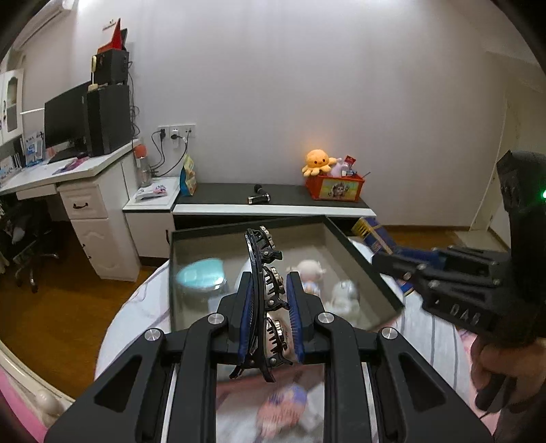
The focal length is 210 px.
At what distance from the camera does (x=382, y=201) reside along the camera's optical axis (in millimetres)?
1595

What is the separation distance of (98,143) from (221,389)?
117.2cm

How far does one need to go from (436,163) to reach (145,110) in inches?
92.56

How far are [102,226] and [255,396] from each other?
3.436ft

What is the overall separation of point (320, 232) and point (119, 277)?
1.244 m

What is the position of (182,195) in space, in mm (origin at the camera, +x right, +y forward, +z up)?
(-497, 1156, 169)

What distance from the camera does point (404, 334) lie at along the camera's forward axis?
0.237 m

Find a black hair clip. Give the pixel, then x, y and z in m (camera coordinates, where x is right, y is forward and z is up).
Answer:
(264, 300), at (-0.001, 0.105, -0.040)

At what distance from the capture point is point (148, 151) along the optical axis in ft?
3.732

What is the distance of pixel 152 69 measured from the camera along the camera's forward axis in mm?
851

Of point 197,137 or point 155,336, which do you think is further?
point 197,137

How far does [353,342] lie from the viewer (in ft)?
0.203

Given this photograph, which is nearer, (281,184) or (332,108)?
(332,108)

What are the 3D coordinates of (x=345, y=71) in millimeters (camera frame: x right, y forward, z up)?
(485, 994, 958)

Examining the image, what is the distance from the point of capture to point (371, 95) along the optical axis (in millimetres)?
1089

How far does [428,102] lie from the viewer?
3.592 ft

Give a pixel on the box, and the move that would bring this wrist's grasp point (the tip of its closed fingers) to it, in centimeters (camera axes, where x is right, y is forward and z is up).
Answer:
(362, 262), offset (14.8, 17.1, -2.6)

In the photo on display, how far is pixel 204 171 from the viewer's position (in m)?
1.286

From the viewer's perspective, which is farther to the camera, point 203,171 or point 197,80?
point 203,171
